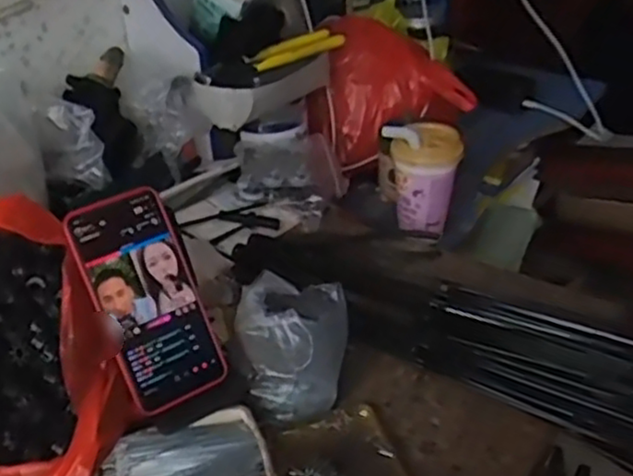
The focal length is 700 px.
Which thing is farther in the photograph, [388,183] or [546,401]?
[388,183]

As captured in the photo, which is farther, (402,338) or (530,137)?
(530,137)

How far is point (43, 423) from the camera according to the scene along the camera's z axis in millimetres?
480

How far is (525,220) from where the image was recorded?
3.738 feet

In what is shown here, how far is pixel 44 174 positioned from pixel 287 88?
334mm

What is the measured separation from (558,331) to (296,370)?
25.5 centimetres

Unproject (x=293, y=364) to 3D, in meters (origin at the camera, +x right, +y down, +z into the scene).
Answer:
(-0.019, 0.102, 0.564)

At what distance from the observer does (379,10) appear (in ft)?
3.683

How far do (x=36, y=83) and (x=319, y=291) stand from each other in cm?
45.4

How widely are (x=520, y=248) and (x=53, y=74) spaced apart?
748mm

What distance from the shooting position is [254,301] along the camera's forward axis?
606mm

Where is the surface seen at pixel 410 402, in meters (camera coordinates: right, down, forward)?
(0.080, 0.141, 0.605)

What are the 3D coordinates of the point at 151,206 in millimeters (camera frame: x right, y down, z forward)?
(-127, -25, 537)

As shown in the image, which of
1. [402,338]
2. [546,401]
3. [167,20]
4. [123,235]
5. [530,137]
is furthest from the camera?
[530,137]

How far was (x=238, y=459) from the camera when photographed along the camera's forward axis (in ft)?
1.733

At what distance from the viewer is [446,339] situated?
0.646 meters

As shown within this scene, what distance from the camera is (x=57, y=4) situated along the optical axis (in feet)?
2.700

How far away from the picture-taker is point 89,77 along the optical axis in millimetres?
841

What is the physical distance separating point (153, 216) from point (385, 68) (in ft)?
1.793

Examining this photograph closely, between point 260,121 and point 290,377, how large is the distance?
436 millimetres

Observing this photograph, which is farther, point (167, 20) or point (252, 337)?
point (167, 20)

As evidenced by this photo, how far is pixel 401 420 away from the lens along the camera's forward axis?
1.935 feet

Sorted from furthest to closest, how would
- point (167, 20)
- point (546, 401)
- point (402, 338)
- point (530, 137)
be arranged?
point (530, 137) → point (167, 20) → point (402, 338) → point (546, 401)
